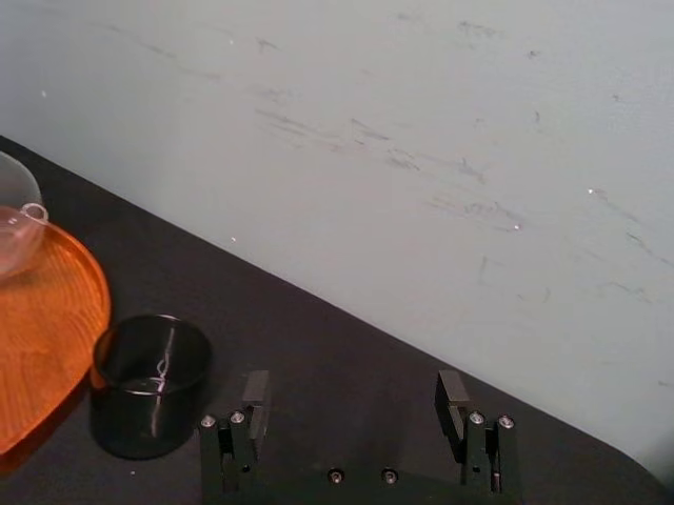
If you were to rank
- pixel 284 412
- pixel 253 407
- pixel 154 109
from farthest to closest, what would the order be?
1. pixel 154 109
2. pixel 284 412
3. pixel 253 407

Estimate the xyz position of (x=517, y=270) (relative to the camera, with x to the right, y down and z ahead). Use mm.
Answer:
(161, 11, 375)

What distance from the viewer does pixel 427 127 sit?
0.360 meters

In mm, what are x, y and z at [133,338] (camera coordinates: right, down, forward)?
(-132, 51, 264)

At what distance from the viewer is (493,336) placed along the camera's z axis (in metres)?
0.403

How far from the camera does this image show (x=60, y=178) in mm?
492

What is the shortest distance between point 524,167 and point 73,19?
49.2 centimetres

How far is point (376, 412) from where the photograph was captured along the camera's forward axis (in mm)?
332

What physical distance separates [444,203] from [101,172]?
16.18 inches

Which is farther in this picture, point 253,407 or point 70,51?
point 70,51

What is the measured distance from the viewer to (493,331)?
401mm

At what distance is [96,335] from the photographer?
0.990 feet

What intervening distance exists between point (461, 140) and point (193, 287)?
279 millimetres

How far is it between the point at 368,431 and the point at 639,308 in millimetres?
255

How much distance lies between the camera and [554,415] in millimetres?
409

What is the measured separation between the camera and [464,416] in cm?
16.0

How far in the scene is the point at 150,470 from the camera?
238mm

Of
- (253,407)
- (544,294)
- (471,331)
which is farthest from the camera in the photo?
(471,331)

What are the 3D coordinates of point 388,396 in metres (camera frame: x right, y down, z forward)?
(0.041, 0.117, 0.352)

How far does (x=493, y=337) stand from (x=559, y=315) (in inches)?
2.48

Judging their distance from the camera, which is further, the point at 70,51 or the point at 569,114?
the point at 70,51

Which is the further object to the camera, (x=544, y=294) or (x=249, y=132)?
(x=249, y=132)

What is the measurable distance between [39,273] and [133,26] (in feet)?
0.881
